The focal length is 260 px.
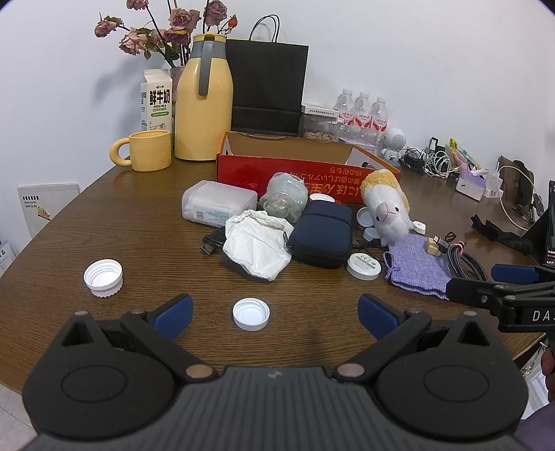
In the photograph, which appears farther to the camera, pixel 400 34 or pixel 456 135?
pixel 456 135

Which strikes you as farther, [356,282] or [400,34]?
[400,34]

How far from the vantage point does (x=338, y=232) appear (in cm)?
29.5

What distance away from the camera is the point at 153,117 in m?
0.572

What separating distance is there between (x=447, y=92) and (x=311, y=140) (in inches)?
27.03

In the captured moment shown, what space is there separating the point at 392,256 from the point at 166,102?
0.630 m

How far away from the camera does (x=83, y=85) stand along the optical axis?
0.610 m

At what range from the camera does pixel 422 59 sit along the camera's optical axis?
68.0 cm

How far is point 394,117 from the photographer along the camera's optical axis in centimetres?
79.9

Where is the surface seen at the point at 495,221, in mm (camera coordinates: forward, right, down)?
(516, 594, -27)

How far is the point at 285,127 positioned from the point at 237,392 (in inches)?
28.17

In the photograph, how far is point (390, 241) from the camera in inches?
12.58

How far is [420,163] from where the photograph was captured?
0.798 m

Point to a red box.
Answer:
(305, 173)

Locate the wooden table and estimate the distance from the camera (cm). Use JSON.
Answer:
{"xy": [104, 215], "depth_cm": 32.4}

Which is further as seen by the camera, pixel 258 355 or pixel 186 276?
pixel 186 276

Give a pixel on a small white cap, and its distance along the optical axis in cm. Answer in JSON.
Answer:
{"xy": [250, 314], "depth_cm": 20.2}

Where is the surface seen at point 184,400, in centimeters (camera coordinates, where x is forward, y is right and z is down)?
(4.6, -2.1, 3.8)

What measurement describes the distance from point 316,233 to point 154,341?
0.235 metres

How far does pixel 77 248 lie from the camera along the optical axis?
25.1 cm
